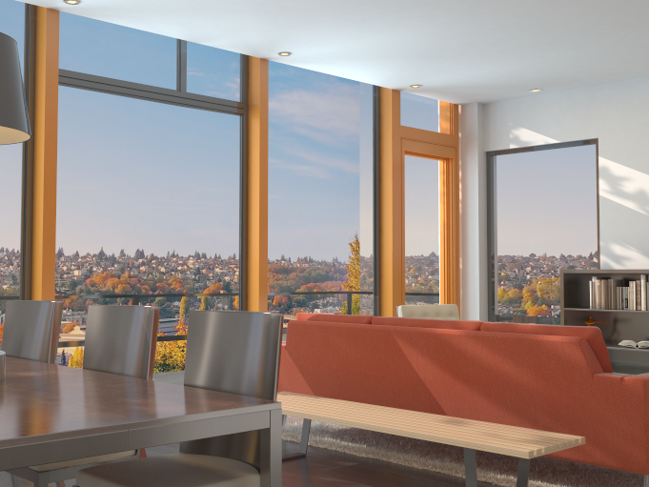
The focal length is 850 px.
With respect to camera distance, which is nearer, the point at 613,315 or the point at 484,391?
the point at 484,391

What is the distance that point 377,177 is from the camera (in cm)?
941

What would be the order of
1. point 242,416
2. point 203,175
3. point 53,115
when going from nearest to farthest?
point 242,416
point 53,115
point 203,175

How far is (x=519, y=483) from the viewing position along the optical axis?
416 centimetres

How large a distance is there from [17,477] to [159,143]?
3873 mm

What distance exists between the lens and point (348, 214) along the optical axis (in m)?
9.09

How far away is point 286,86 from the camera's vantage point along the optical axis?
333 inches

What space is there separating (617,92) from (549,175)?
3.78 feet

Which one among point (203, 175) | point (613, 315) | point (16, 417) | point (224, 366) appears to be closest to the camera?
point (16, 417)

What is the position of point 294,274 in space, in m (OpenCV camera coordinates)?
(-0.30, 0.32, 8.50)

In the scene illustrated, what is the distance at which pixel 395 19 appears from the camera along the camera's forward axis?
22.4ft

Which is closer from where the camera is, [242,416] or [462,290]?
[242,416]

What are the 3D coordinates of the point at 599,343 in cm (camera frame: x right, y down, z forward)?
(132, 48, 418)

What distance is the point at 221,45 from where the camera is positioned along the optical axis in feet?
24.6

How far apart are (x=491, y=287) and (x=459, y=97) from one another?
226cm

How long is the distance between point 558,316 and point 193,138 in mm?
4624

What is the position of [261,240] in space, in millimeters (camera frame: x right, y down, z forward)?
(-593, -27, 7919)

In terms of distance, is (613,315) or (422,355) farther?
(613,315)

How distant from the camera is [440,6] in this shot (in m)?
6.50

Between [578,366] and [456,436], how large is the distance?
0.70m

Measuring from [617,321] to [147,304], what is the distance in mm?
4836

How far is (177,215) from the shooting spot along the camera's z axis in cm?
746

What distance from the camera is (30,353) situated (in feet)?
13.0
